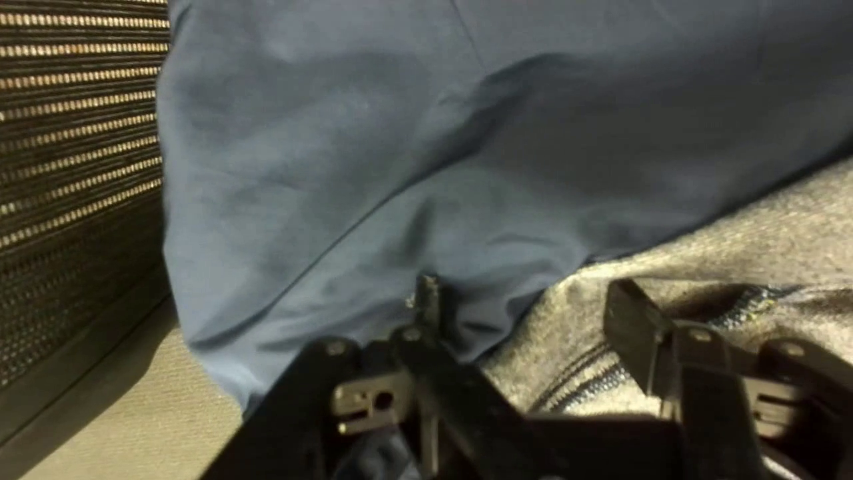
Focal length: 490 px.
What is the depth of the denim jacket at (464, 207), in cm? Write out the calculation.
Real size ≈ 17.1 cm
Edge pixels: (164, 207), (726, 207)
Apparent size = 726 − 164 = 562 px
Depth = focal length × real size ÷ apparent size = 490 × 17.1 ÷ 562 = 14.9 cm
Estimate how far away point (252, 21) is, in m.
0.155
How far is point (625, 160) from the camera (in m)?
0.140
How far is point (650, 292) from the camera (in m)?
0.142
